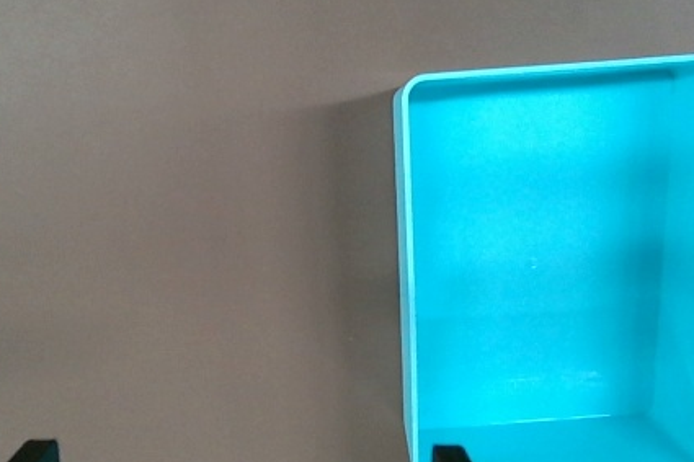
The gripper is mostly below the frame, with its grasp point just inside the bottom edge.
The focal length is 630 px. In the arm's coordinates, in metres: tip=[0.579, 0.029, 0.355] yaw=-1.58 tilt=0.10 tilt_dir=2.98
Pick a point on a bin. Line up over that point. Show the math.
Bin: pixel (409, 276)
Going straight down, the gripper lands at: (281, 208)
Offset right in the image ≈ 0.089 m
Offset up in the image ≈ -0.033 m
Image right, in the arm's axes = (cos(yaw), sin(yaw)) = (cos(-1.58), sin(-1.58)) = (-0.009, -1.000)
Image up, in the arm's axes = (-sin(yaw), cos(yaw)) = (1.000, -0.009)
Move = offset right · image right + offset up · image up = 0.089 · (-0.009, -1.000) + (-0.033) · (1.000, -0.009) = (-0.034, -0.089) m
Goal = tip + move = (0.579, 0.029) + (-0.034, -0.089) = (0.545, -0.060) m
Length of the move = √((-0.034)² + (-0.089)²) = 0.095 m
Lined up already (within 0.02 m)? 0.095 ≥ 0.02, so no
